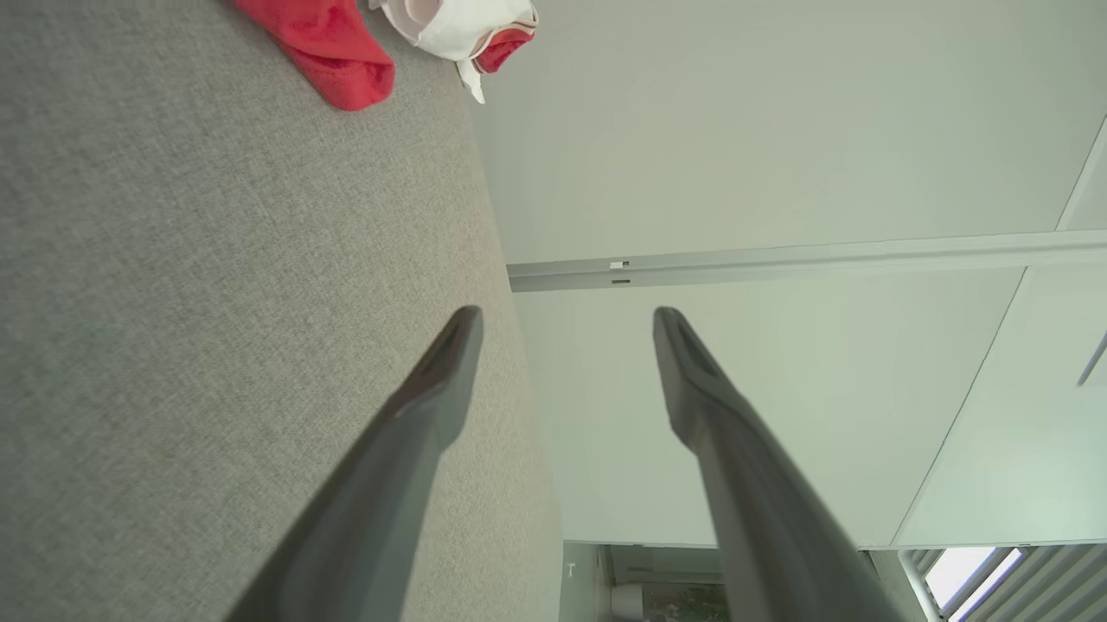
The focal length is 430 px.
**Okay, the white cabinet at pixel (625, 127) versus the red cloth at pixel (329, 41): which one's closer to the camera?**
The red cloth

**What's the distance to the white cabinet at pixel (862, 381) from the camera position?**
Approx. 91.1 cm

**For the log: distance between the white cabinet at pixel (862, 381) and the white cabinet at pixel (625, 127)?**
Approx. 75.8 cm

